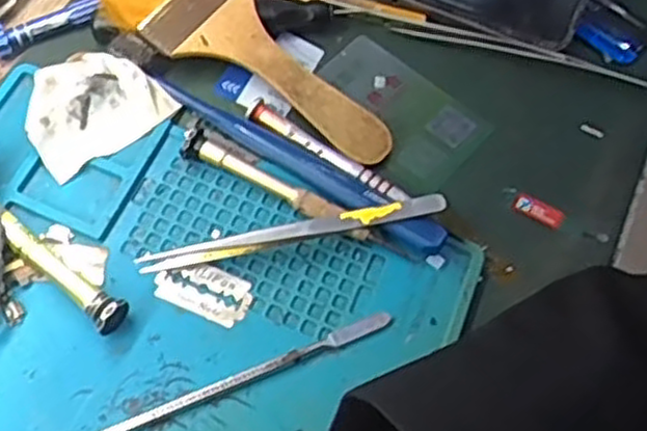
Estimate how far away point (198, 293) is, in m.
0.344
